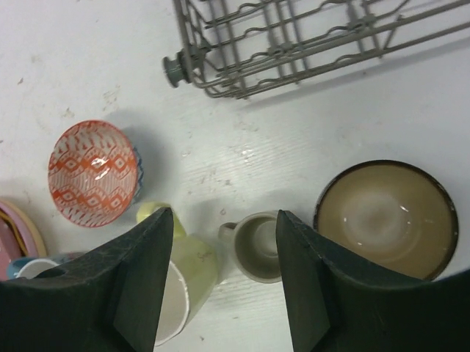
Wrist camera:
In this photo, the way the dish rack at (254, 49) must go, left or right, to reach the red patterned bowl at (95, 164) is left.
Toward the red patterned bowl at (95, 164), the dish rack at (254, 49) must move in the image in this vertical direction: down.
